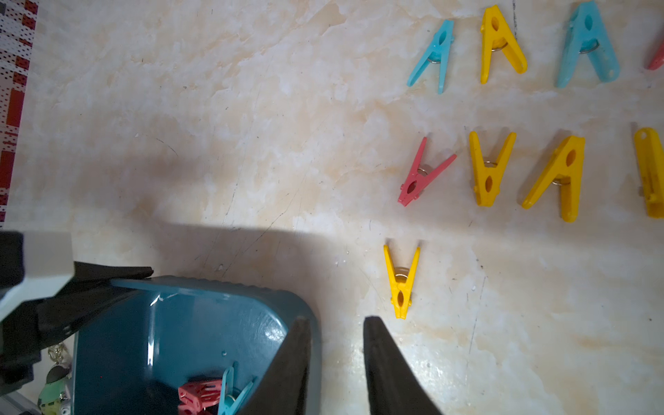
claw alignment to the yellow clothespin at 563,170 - Right 6.4 in and up 1.4 in.
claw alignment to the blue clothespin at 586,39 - Right 7.1 in and up 4.4 in.
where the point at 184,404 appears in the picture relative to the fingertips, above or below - Below.
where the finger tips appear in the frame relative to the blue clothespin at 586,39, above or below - Below.
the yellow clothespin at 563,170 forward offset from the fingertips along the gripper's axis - 3.8 in.
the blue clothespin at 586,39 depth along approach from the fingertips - 5.4 in.
